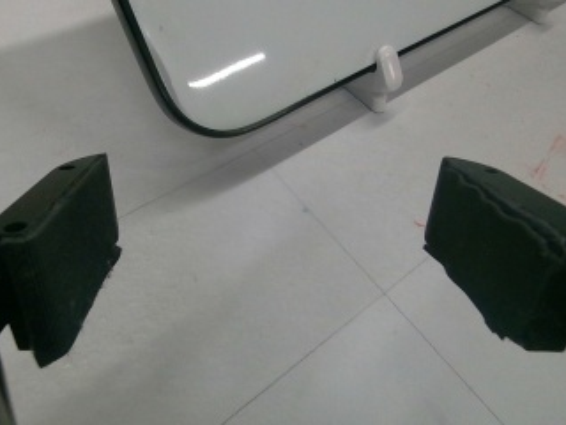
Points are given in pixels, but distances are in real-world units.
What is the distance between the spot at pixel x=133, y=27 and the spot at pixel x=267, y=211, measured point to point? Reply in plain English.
About 9.3 cm apart.
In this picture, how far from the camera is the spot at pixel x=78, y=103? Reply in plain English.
19.8 cm from the camera.
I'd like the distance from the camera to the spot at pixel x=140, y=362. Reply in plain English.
Around 13.6 cm.
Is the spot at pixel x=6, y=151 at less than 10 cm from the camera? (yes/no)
No
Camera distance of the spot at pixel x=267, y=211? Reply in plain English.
It's about 17.9 cm away.
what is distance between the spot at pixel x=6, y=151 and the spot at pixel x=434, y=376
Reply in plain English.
Approximately 21.5 cm.
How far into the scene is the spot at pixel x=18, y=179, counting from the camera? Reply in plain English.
It's about 16.8 cm away.
